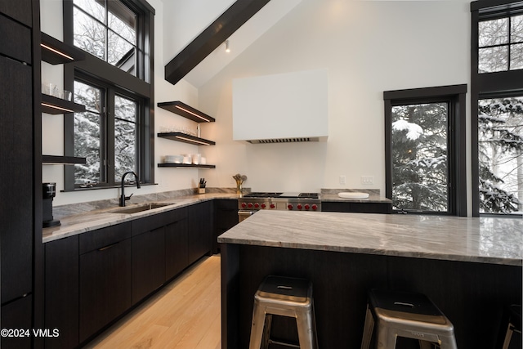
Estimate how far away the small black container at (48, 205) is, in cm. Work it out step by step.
Edge pixels: (49, 182), (51, 227)
Actual size ≈ 29.7 cm
Size in pixels = √((51 - 49)² + (227 - 182)²) = 45 px
Focal length ≈ 230 px
Distance = focal length × actual size / size in pixels = 230 × 29.7 / 45 = 151.8 cm
